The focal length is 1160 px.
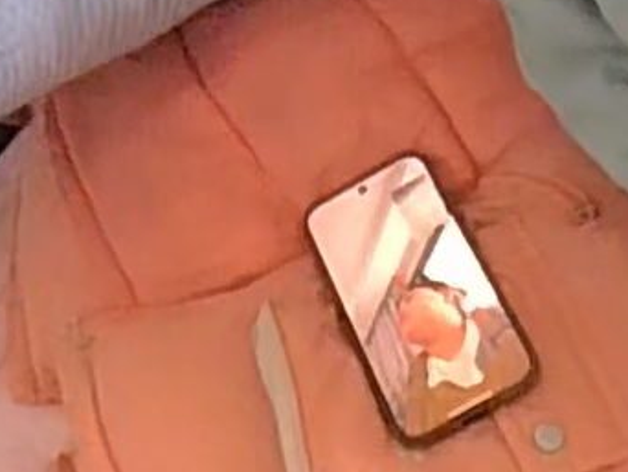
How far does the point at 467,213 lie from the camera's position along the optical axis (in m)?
0.56

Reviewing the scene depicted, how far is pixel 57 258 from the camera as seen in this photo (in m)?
0.63

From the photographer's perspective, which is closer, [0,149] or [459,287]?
[459,287]

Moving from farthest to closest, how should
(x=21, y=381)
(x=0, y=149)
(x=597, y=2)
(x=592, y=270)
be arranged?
(x=0, y=149) → (x=21, y=381) → (x=592, y=270) → (x=597, y=2)

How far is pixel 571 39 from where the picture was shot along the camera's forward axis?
0.49m

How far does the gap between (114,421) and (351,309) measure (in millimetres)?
122

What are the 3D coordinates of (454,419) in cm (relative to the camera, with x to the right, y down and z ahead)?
(6.2, 8.2, 50.9)

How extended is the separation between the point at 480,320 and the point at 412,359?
36mm

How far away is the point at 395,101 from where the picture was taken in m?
0.60

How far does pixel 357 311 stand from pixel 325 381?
4.4 centimetres

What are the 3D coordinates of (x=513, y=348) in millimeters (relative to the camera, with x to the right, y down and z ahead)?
(89, 50, 515)

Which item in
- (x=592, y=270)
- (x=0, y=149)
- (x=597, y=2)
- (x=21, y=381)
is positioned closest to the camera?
(x=597, y=2)

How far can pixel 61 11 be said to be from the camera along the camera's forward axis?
54.2 cm

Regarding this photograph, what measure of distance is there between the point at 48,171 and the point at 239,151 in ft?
0.39

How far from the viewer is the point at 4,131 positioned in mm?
748

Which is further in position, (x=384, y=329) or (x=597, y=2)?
(x=384, y=329)

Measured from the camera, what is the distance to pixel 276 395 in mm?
528

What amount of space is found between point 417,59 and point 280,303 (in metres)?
0.15

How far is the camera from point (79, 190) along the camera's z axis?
0.64 meters

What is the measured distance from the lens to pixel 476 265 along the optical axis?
0.55 meters

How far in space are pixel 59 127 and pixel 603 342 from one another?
12.88 inches

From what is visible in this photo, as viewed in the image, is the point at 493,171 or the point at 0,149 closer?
the point at 493,171

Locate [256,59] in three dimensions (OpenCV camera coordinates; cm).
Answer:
(-3.0, -9.3, 62.5)
